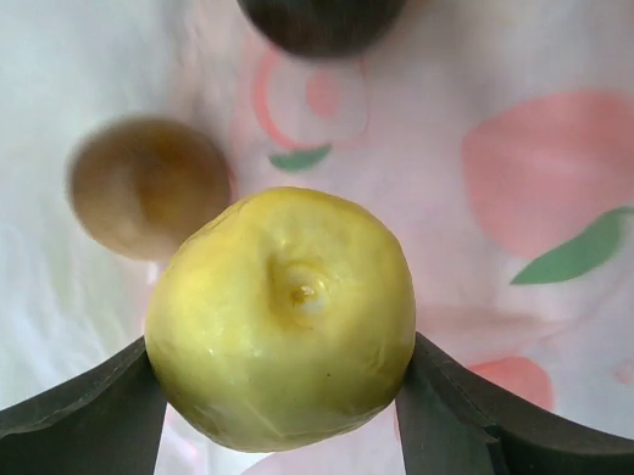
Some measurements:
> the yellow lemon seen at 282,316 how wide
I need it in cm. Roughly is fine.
My estimate is 6 cm.
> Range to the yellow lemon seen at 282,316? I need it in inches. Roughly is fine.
Looks like 4 in.
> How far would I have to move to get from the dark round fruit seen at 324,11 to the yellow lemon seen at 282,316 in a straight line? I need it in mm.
Looks like 116 mm.
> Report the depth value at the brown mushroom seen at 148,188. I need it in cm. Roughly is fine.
Maybe 21 cm.
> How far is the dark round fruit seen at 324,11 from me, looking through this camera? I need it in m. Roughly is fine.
Maybe 0.16 m.
